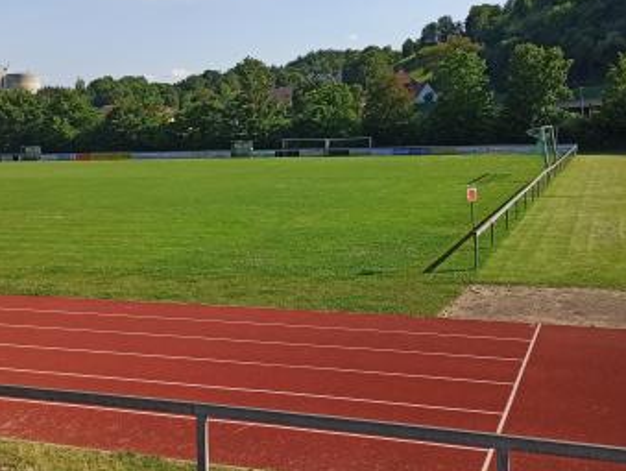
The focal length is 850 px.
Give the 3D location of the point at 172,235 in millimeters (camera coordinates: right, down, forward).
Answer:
(-4311, -10, 26287)

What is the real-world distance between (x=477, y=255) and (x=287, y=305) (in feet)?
19.7

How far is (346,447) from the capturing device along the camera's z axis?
911 cm

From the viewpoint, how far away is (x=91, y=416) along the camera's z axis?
10405 millimetres

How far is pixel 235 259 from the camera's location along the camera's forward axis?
2158 centimetres

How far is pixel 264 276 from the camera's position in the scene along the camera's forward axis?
63.0 feet

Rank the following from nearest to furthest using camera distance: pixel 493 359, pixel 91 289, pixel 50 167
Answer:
pixel 493 359 → pixel 91 289 → pixel 50 167

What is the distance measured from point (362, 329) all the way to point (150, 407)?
742 centimetres

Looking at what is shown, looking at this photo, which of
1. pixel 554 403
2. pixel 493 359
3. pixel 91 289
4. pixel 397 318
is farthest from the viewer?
pixel 91 289

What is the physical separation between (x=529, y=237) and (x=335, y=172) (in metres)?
33.0

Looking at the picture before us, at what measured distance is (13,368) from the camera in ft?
41.6

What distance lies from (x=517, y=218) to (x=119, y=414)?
19.7 m

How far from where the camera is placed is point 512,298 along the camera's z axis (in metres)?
16.2

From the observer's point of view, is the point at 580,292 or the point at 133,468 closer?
the point at 133,468

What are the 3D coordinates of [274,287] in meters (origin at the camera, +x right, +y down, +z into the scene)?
(-0.81, 1.07, 17.91)

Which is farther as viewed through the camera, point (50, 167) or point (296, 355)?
point (50, 167)

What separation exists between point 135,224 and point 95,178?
29.1m

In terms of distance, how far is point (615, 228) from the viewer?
24987 millimetres

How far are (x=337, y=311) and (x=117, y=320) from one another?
3.92 metres

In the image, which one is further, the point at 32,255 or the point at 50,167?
the point at 50,167

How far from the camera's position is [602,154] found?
72229mm

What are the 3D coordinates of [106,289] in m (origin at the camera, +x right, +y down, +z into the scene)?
(-4.40, 1.13, 18.28)

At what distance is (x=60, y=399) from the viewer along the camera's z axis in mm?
7447
